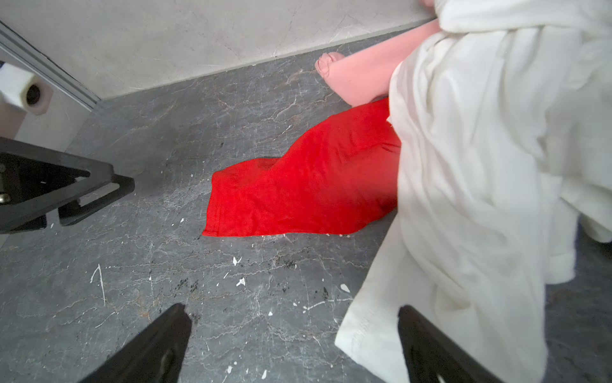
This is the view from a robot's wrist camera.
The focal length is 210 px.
- Tell me the name of whichever is farther from the gripper's fingertips, the white garment near (500, 97) or the red cloth near (326, 189).
= white garment
- Would advancing the gripper 28 centimetres along its pointing direction carry the fingertips beyond the point level with the pale pink garment near (358, 75)?
= yes
- Moving the red cloth near (326, 189) toward the pale pink garment near (358, 75): up or down, as seen in the picture?
= up
- For the gripper to line itself up with the pale pink garment near (358, 75), does it need to move left or right?
= right
